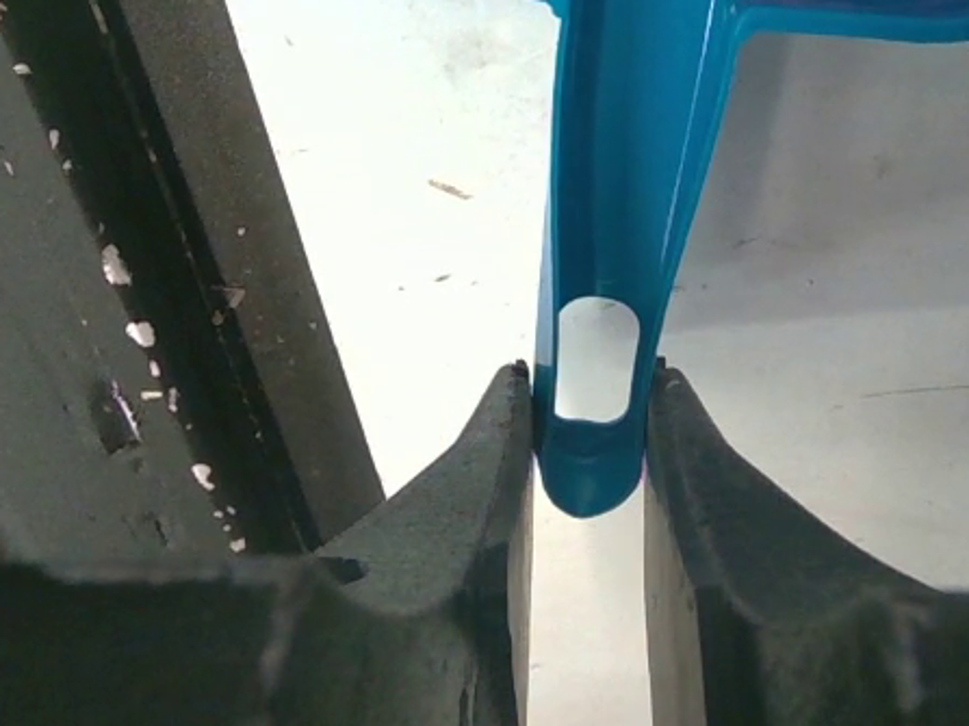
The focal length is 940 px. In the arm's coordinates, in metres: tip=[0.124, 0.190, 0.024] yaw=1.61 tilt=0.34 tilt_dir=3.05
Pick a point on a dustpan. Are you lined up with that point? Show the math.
Dustpan: pixel (631, 126)
Going straight down, the gripper lands at: (593, 383)
Error right in the picture ~ 0.005 m
Error up in the picture ~ 0.047 m
Picture right, in the arm's axes = (cos(yaw), sin(yaw)) = (cos(1.61), sin(1.61)) = (-0.039, 0.999)
Picture up, in the arm's axes = (-sin(yaw), cos(yaw)) = (-0.999, -0.039)
Move = error right * picture right + error up * picture up = 0.005 * (-0.039, 0.999) + 0.047 * (-0.999, -0.039) = (-0.047, 0.003) m
Target = tip + move = (0.124, 0.190) + (-0.047, 0.003) = (0.077, 0.193) m
Distance to move = sqrt((-0.047)**2 + 0.003**2) = 0.047 m
Lined up (within 0.02 m)? 0.047 >= 0.02, so no
